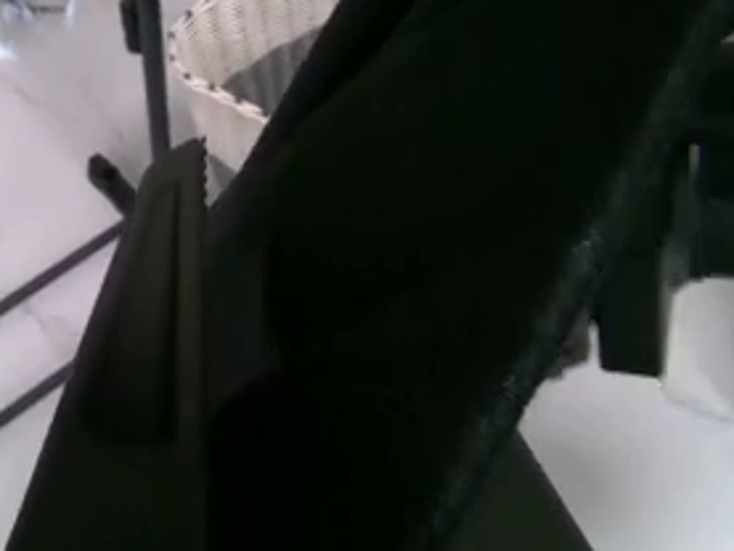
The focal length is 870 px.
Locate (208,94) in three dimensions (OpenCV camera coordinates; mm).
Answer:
(-166, -190, 879)

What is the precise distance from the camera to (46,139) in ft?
4.414

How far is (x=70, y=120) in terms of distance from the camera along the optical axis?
1372 millimetres

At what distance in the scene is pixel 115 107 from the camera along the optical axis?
4.603ft

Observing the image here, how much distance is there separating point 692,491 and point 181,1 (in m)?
1.120

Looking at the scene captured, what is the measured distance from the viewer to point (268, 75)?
1113mm

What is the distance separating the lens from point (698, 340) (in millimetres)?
1363

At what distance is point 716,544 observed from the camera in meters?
1.218

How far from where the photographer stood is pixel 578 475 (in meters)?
1.228

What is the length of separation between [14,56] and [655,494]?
1197 mm

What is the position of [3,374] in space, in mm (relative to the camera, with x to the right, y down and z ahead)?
(-503, 143, 1140)

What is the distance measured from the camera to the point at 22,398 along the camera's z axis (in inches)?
44.30

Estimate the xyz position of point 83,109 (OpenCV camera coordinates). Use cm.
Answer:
(-47.9, -28.0, 138.9)

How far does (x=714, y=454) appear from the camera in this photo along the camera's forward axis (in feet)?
4.202
